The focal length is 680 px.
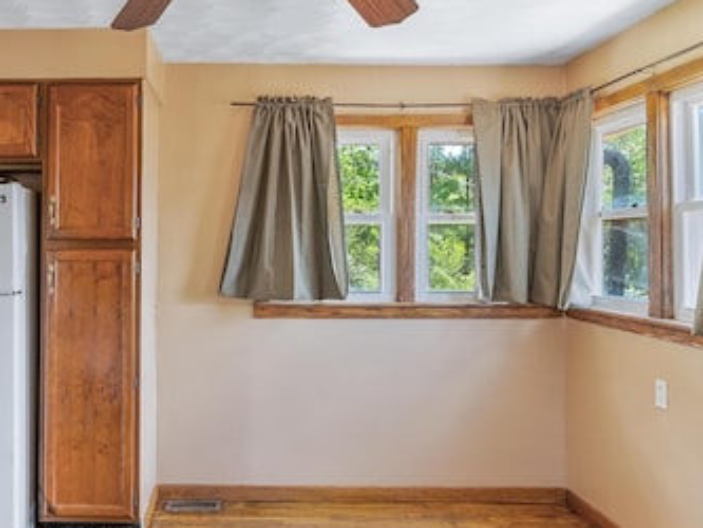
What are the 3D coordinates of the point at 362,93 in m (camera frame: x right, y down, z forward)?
(0.04, -0.95, 3.83)

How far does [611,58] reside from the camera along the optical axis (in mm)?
3503

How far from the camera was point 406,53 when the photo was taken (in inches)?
143

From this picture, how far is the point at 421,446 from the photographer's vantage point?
3.86 metres

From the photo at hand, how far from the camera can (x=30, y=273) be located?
3.08m

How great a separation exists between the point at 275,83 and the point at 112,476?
2225 millimetres

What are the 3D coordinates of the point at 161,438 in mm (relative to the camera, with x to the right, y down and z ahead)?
(-1062, 969, 3669)

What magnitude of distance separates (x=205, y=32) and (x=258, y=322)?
1551mm

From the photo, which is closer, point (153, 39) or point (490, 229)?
point (153, 39)

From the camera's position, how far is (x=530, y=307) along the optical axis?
3906 millimetres

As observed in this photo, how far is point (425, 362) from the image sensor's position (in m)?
3.86

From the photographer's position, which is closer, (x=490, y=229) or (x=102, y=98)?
(x=102, y=98)

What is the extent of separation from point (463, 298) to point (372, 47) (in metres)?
1.47

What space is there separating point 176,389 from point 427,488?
150 cm

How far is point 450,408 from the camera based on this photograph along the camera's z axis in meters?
3.88

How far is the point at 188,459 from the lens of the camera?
3.70 m

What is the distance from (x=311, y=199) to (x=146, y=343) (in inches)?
45.2

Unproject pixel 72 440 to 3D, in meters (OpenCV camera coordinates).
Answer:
(-1.32, 0.84, 3.07)

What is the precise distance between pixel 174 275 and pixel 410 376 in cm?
143

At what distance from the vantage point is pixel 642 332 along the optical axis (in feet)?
10.6

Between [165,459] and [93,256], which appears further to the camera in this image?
[165,459]
